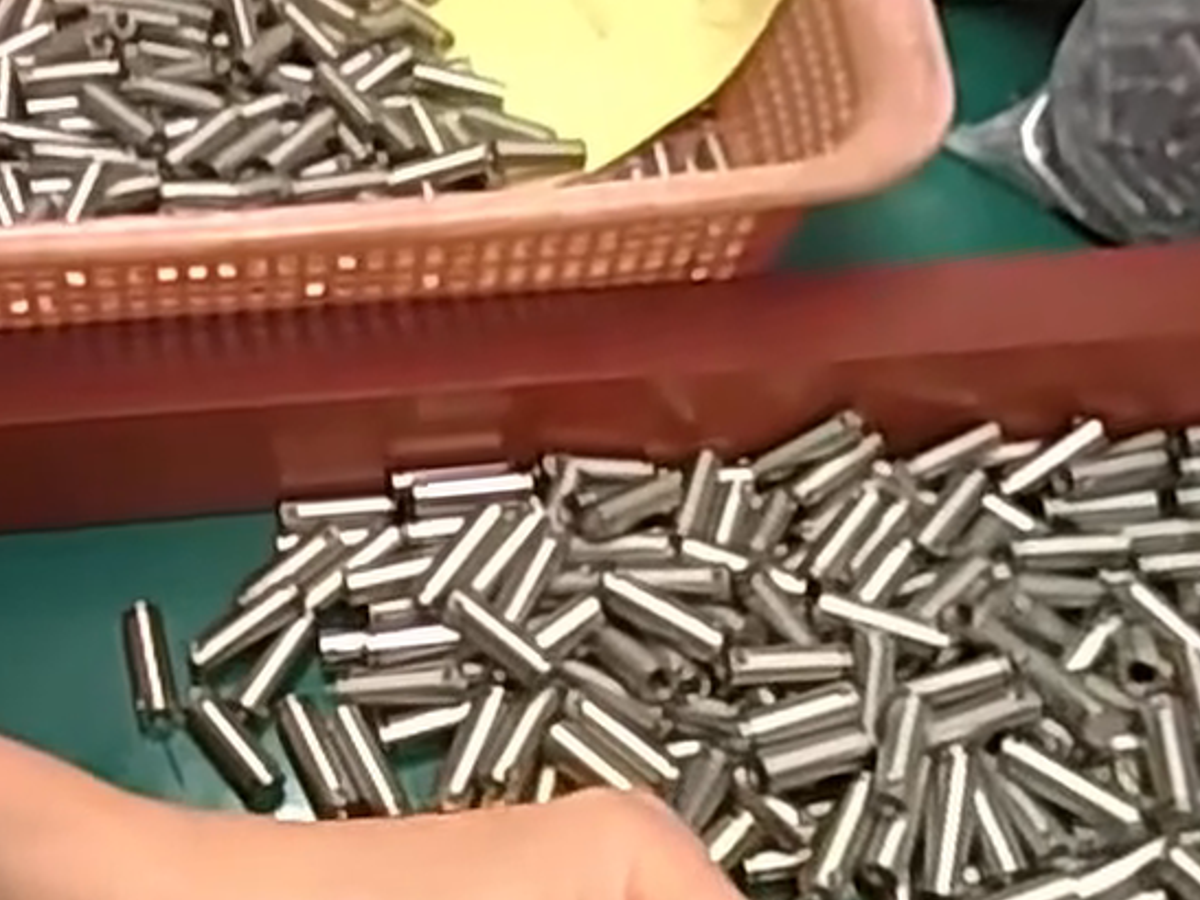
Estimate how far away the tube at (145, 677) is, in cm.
33.0
